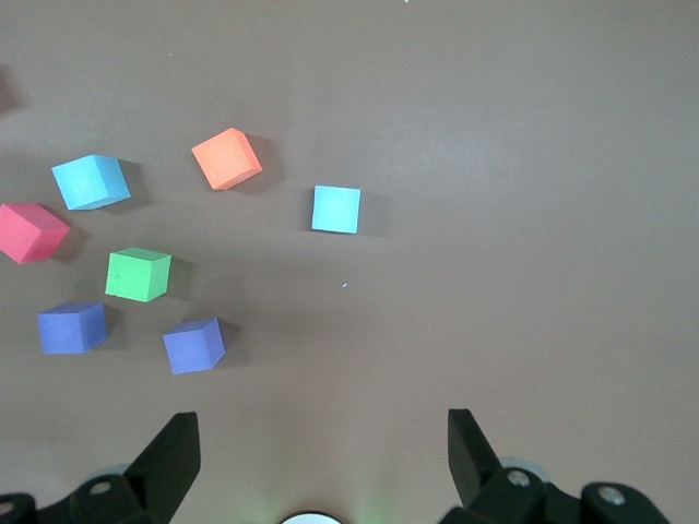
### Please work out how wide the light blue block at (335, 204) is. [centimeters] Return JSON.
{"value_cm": 6}

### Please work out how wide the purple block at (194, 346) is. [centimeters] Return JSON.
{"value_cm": 8}

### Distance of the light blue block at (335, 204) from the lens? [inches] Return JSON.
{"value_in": 22}

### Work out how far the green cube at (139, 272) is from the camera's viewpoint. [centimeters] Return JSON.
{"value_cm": 58}

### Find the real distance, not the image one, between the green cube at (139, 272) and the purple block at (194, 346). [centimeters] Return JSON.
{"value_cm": 13}

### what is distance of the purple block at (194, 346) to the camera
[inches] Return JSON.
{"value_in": 23}

